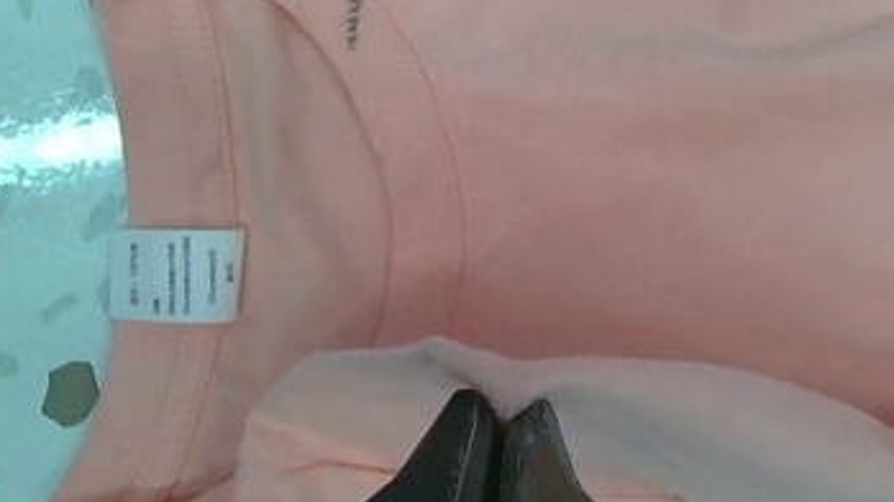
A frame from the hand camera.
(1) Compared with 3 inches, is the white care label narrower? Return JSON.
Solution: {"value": true}
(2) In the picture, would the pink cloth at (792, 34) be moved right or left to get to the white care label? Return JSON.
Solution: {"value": "left"}
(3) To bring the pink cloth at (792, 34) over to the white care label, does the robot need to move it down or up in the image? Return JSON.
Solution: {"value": "down"}
